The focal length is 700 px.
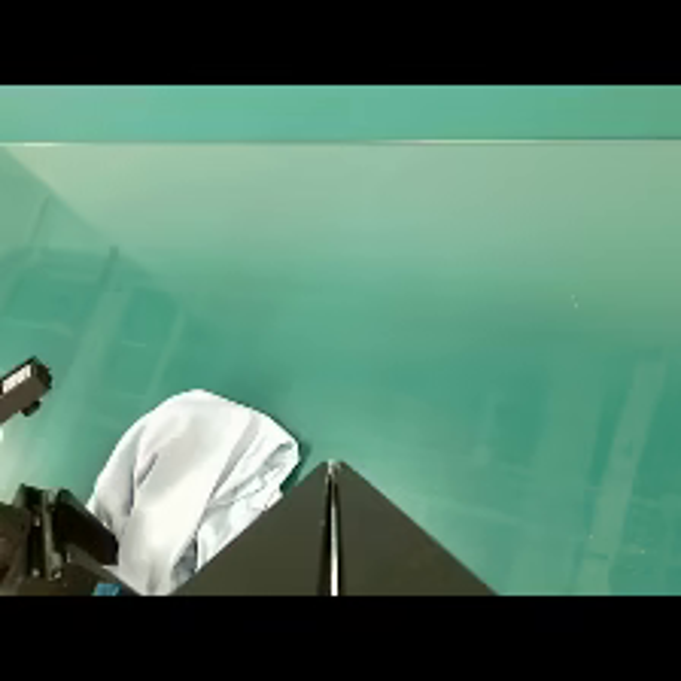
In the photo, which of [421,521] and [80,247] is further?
[80,247]

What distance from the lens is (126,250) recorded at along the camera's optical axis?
716mm

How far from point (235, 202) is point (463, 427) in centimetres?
32.4

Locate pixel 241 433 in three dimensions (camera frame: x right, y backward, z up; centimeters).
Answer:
(-4.3, -56.2, -4.4)

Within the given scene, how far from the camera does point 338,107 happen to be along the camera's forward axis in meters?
0.661

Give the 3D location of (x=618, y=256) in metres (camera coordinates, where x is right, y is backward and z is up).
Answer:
(0.241, -0.521, 0.091)

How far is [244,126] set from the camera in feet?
2.307

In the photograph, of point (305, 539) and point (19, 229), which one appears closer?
point (305, 539)

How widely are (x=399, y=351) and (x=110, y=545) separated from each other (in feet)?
0.910

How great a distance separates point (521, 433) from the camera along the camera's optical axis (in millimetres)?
500

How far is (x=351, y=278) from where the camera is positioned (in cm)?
60.1

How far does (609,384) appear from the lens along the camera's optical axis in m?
0.488

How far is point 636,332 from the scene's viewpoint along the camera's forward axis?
0.494 m

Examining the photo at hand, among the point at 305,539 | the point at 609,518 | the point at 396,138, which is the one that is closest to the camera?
the point at 305,539

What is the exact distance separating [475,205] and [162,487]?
35.1 cm

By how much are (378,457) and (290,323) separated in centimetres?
14.7

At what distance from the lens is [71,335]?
70.0 cm

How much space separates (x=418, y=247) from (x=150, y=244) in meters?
0.278

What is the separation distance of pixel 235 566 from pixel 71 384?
1.974ft

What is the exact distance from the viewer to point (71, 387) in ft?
2.214

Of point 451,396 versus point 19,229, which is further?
point 19,229

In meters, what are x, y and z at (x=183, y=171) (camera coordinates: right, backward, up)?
(-0.116, -0.727, 0.215)

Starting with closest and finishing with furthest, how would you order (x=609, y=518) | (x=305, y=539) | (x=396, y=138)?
(x=305, y=539)
(x=609, y=518)
(x=396, y=138)
